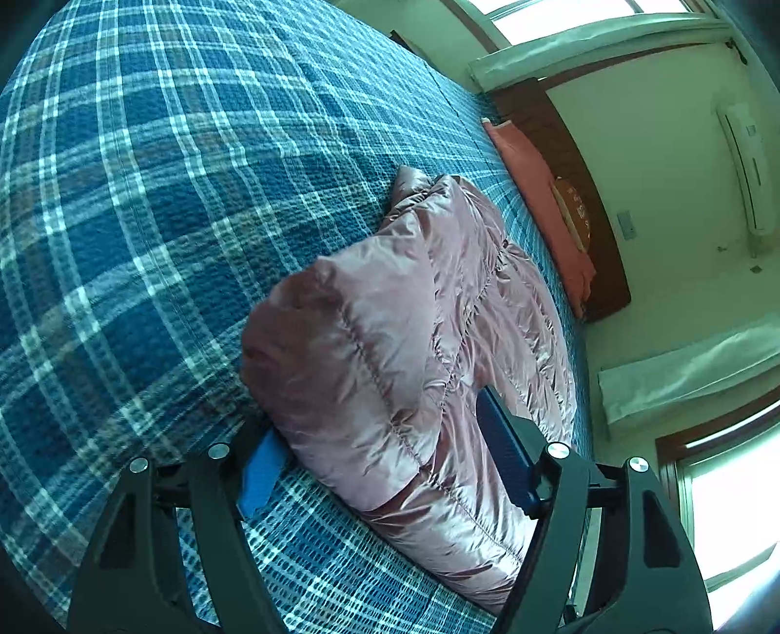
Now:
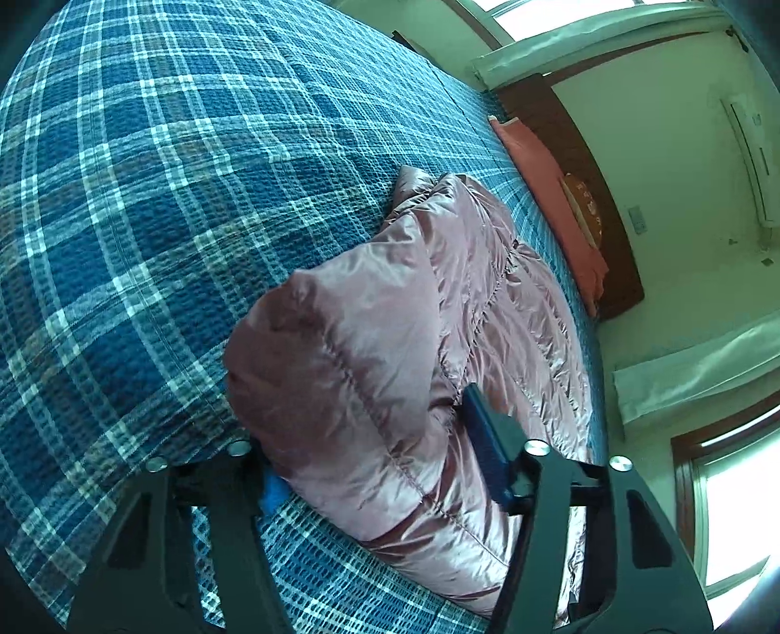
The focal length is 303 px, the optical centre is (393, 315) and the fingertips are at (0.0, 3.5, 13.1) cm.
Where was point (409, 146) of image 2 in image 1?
[407, 147]
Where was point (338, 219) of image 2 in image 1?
[342, 213]
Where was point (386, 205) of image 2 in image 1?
[386, 202]
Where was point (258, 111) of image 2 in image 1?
[269, 108]
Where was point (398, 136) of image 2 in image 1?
[397, 137]
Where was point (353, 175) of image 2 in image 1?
[355, 173]
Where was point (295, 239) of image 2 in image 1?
[304, 230]
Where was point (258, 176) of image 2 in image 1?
[270, 170]
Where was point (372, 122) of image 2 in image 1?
[373, 122]
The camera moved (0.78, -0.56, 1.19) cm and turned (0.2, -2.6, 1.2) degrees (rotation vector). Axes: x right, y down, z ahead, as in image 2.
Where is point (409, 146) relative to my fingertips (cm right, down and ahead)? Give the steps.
In image 1: (407, 147)
Lens distortion: too large to triangulate
Estimated depth ≈ 28.6 cm
Right of the camera ≈ 1.7 cm
Down from the camera ≈ -18.0 cm
Offset = (right, down, depth) - fingertips = (1.7, -18.0, 28.6) - (0.0, 3.5, 13.1) = (1.7, -21.5, 15.5) cm
Between the fingers? no
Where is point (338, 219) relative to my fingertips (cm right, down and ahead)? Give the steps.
In image 1: (342, 213)
Lens distortion: small
Without the rotation = (342, 213) rotated by (-0.2, 2.6, -1.2) degrees = (354, 216)
Parallax in x = 354 - 338 = 16 px
Pixels from centre = 354 - 393 = -39 px
Depth = (focal length * move right - pixels from centre * move ahead) / parallax = (303 * 0.78 - (-39) * 1.19) / 16 = (236.34 - (-46.41)) / 16 = 282.75 / 16 = 17.7 cm
Right of the camera ≈ -3.3 cm
Down from the camera ≈ -5.9 cm
Offset = (right, down, depth) - fingertips = (-3.3, -5.9, 17.7) - (0.0, 3.5, 13.1) = (-3.3, -9.4, 4.6) cm
Between the fingers? no
